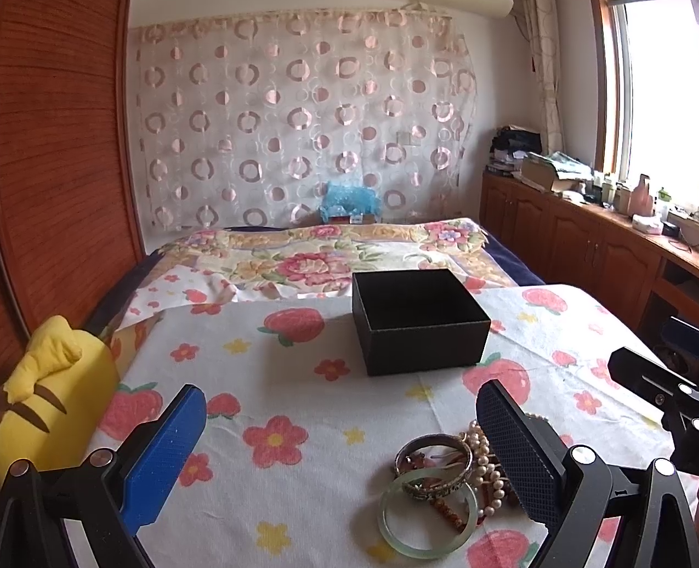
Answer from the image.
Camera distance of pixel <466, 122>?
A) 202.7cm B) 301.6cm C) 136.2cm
A

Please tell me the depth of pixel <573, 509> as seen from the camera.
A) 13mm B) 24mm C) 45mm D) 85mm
C

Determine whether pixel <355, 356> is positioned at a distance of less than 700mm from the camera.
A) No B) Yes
B

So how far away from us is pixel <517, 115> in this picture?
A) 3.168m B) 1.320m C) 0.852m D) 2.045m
D

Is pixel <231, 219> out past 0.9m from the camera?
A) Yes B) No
A

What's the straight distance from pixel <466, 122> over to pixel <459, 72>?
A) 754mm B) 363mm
B

